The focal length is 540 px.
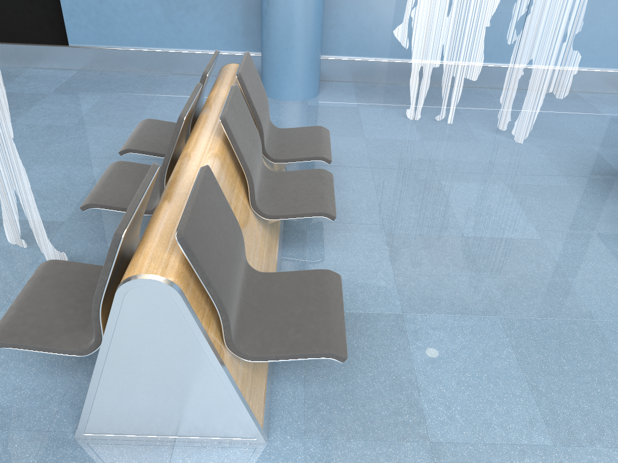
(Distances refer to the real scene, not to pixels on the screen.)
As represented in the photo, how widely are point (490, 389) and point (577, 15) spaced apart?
3.04 m

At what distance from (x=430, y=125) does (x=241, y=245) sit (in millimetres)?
3204

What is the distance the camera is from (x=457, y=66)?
4638 mm

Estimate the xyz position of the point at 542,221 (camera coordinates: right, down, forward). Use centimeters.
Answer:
(154, -7, 353)

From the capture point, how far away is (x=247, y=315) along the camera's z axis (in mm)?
2063

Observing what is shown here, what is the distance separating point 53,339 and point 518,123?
3.99 m

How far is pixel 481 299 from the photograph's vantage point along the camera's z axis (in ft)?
9.29

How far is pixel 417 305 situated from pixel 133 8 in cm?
443

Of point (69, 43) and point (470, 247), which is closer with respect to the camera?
point (470, 247)

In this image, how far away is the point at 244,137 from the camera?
2.65 meters

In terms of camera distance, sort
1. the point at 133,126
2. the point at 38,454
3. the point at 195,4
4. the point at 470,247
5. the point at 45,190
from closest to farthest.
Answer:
the point at 38,454 → the point at 470,247 → the point at 45,190 → the point at 133,126 → the point at 195,4

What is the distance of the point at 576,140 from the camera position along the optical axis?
186 inches

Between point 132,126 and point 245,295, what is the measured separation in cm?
293

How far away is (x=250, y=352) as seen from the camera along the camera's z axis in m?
1.92

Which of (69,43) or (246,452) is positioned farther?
(69,43)

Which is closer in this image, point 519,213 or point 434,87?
point 519,213

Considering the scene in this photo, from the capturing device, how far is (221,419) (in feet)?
6.50

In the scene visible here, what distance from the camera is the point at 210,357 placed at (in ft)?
5.88

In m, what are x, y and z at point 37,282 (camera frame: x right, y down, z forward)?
(-1.09, 0.21, 2.15)

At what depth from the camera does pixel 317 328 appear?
6.58ft

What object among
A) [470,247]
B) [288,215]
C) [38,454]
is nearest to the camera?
[38,454]

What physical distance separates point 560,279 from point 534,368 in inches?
30.5

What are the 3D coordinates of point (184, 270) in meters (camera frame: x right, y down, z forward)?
(-0.40, 0.13, 1.73)
